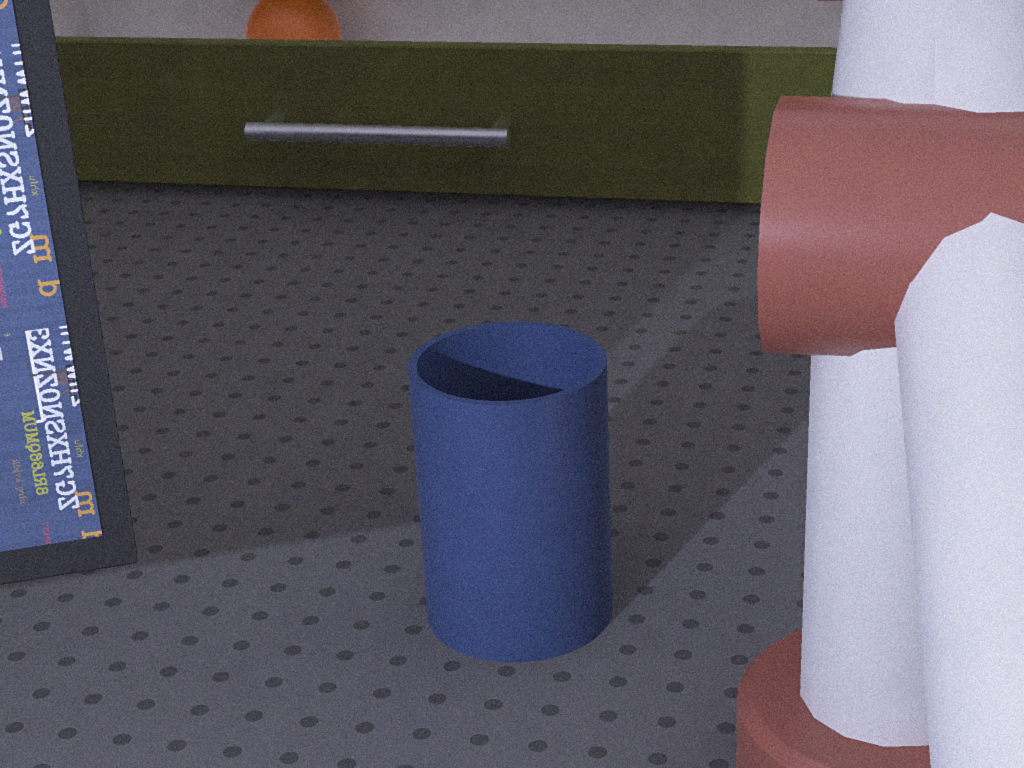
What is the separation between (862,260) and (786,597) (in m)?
0.24

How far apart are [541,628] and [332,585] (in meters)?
0.10

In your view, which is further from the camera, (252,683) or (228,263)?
(228,263)

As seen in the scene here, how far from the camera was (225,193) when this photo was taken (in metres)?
1.11

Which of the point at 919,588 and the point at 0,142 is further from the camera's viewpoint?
the point at 0,142

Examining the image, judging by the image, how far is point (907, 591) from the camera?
495mm

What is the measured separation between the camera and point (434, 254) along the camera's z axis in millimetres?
999

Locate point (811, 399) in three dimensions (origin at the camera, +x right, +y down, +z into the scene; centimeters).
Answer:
(8.6, 0.4, 49.8)

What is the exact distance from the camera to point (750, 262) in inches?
38.03

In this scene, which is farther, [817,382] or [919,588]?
[817,382]

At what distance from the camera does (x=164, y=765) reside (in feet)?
1.91

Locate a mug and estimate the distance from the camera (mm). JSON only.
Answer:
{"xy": [513, 488], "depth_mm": 596}

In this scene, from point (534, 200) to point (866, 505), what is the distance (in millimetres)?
612

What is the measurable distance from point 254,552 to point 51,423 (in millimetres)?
216

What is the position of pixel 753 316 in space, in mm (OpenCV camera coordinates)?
(125, -35, 898)

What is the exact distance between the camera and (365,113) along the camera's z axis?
106.2 cm

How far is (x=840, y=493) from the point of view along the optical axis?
492 millimetres

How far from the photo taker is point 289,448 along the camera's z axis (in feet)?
2.58
